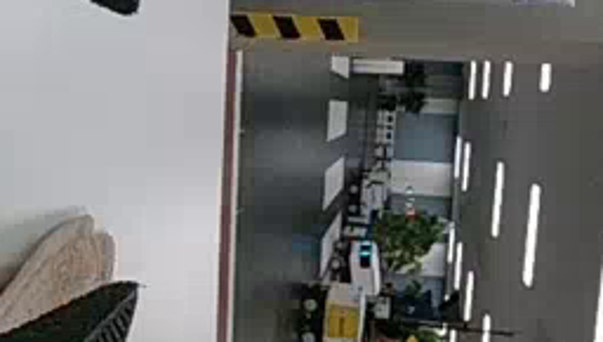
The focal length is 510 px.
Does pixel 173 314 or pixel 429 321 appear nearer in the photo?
pixel 173 314

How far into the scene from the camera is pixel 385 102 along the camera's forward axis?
12.129 m

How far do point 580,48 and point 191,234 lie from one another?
2051mm

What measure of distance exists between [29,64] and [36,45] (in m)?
0.013

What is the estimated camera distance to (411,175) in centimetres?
1227.6

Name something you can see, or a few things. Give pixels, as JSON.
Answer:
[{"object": "towel", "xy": [38, 284]}]

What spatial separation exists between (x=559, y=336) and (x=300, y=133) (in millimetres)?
3336

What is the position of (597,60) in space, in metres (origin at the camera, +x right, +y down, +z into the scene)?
(1.414, -0.529, 2.299)

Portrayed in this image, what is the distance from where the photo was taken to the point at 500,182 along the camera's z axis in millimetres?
8254

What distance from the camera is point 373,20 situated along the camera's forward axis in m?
2.035

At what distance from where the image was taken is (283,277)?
15.856 ft

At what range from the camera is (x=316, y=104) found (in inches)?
229.90

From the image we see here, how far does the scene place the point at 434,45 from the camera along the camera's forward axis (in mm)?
2218

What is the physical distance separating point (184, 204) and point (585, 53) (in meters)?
2.166

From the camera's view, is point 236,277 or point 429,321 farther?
point 429,321

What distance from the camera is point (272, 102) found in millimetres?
3963

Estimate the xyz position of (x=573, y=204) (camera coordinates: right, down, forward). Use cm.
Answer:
(267.0, 32.7, 480.6)

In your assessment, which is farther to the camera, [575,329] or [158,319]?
[575,329]
